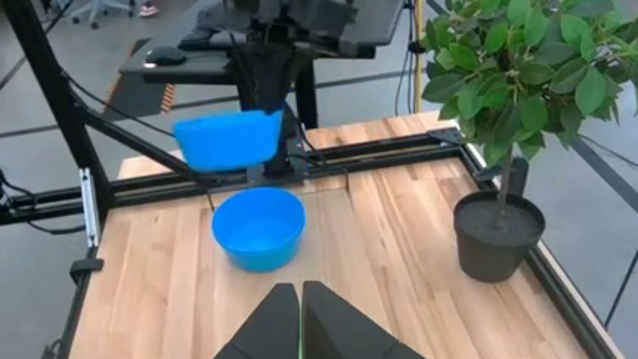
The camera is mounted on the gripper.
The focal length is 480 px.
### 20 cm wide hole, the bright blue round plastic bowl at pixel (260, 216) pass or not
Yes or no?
yes

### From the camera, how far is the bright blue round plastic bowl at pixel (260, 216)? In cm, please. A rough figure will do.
That's 64 cm.

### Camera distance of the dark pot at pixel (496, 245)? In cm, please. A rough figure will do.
Maybe 65 cm.

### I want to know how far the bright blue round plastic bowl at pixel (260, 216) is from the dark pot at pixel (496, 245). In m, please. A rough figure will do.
Best guess: 0.32 m.

